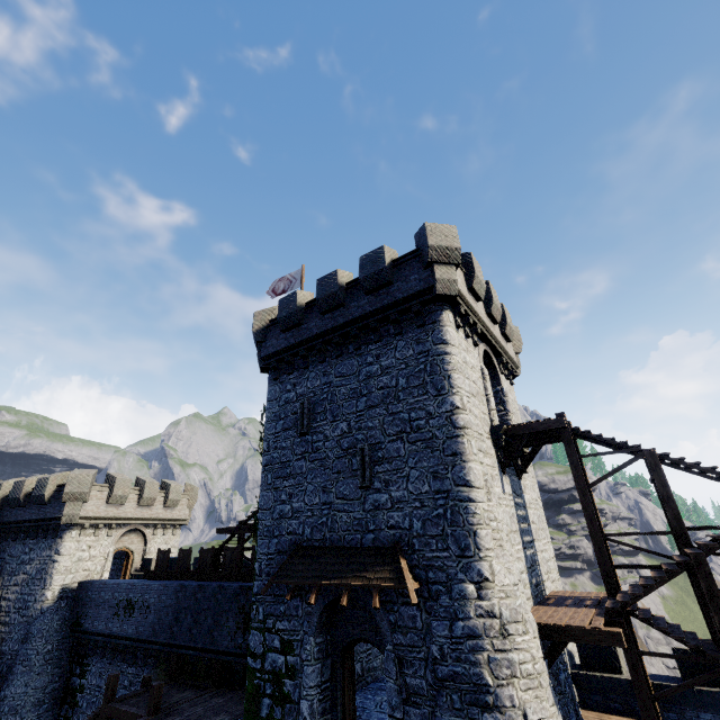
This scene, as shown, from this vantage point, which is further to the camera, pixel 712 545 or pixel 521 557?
pixel 521 557

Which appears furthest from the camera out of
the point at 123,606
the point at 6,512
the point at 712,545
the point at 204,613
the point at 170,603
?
the point at 6,512

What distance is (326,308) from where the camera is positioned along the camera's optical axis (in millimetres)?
16406

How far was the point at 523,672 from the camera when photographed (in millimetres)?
9039

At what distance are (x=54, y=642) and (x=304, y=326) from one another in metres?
24.6

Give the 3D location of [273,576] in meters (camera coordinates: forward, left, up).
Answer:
(13.27, 3.17, -7.98)

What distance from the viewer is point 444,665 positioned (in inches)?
379

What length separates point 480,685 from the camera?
902 centimetres

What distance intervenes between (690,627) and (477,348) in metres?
98.4

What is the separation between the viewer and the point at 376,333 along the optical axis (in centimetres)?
1505

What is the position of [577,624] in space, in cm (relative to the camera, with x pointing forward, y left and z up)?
(956, -578, -704)

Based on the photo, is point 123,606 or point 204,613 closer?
point 204,613

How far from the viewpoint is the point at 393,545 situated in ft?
38.5

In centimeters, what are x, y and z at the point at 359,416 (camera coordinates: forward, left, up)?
(1427, 2, -225)

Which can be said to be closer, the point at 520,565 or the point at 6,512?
the point at 520,565

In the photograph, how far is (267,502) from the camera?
51.2 feet

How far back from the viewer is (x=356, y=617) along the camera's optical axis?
1250 centimetres

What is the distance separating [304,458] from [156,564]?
14.9m

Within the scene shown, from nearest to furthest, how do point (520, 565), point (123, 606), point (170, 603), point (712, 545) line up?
point (712, 545) → point (520, 565) → point (170, 603) → point (123, 606)

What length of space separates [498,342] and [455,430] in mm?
7980

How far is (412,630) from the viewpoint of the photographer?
415 inches

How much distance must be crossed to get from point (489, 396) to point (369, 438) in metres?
5.26

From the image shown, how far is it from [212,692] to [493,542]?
48.2ft
